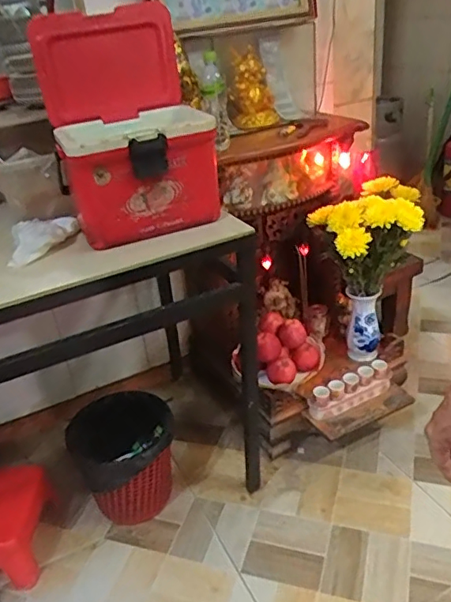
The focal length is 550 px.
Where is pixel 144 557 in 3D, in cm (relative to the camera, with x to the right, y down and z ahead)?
(-18.2, 57.9, 124.1)

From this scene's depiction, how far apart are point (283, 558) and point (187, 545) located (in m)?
0.220

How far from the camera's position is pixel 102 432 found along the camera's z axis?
51.76 inches

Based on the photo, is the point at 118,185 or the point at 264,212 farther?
the point at 264,212

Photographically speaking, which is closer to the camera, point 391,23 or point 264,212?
point 264,212

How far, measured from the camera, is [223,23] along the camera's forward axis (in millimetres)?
1354

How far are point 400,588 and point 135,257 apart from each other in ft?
2.808

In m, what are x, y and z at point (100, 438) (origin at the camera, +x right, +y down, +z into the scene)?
(-0.297, 0.328, 1.300)

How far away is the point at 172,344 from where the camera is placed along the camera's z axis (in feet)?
5.670

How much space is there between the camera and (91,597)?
1177 millimetres

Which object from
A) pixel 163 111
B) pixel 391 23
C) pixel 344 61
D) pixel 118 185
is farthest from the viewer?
pixel 391 23

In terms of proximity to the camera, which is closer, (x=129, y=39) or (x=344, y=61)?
(x=129, y=39)

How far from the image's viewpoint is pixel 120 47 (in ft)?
3.388

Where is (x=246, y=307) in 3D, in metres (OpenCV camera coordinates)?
(0.042, 0.014, 1.129)

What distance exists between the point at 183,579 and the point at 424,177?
2.088m

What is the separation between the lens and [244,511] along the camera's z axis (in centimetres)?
131.2

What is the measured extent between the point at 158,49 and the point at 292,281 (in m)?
0.888

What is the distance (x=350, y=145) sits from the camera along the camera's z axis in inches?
56.93

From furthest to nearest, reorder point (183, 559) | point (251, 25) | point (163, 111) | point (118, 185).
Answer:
1. point (251, 25)
2. point (183, 559)
3. point (163, 111)
4. point (118, 185)

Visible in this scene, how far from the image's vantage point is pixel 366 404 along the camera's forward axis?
1.414 m

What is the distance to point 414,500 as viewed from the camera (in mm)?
1290

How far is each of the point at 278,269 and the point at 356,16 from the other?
75.4cm

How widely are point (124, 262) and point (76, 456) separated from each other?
528 millimetres
